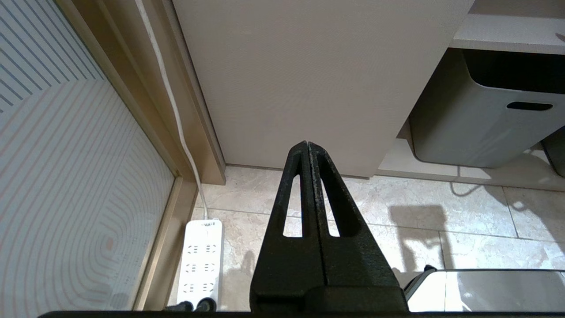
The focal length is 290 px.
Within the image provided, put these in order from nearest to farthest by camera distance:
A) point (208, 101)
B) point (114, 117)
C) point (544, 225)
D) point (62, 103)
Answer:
point (62, 103) → point (114, 117) → point (208, 101) → point (544, 225)

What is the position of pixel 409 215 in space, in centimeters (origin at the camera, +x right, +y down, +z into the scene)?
(33.9, 14.3, 75.9)

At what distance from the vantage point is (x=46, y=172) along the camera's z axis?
1.090 feet

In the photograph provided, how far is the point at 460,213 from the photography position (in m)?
0.760

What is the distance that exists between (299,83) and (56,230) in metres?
0.419

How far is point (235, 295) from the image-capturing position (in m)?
0.664

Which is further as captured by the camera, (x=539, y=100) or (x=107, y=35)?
(x=539, y=100)

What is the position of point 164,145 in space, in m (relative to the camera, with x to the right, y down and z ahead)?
(-0.235, -0.033, 0.581)

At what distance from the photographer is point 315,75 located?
501 millimetres

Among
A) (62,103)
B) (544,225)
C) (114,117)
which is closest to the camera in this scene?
(62,103)

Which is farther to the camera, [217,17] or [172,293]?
[172,293]

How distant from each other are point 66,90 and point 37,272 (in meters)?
0.216

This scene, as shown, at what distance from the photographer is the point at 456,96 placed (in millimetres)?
590

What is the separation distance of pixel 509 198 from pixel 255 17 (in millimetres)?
816

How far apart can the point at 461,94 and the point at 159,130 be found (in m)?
0.598

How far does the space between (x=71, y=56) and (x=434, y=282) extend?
1.930ft

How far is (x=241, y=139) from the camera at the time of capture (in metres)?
0.700

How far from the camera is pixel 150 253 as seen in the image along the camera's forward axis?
60.5 centimetres

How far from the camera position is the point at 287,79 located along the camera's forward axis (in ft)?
1.691

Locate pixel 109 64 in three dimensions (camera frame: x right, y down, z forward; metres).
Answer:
(-0.237, -0.134, 0.397)

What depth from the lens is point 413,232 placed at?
736 mm

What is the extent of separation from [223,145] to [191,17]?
34.8 cm

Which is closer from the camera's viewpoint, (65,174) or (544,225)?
(65,174)
